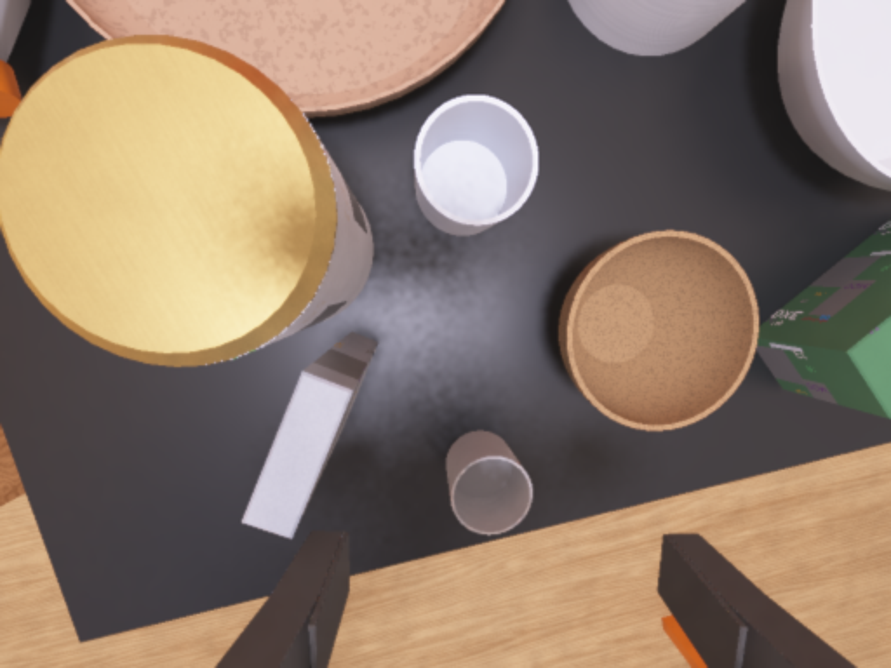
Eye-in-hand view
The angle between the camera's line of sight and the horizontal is 82 degrees.
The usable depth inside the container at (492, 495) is 2.9 cm.
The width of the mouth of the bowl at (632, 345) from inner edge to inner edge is 8.0 cm.
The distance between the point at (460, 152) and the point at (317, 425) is 14.8 cm.
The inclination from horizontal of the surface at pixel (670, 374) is 59 degrees.
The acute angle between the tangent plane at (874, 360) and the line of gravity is 90 degrees.
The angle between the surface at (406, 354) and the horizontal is 0 degrees.
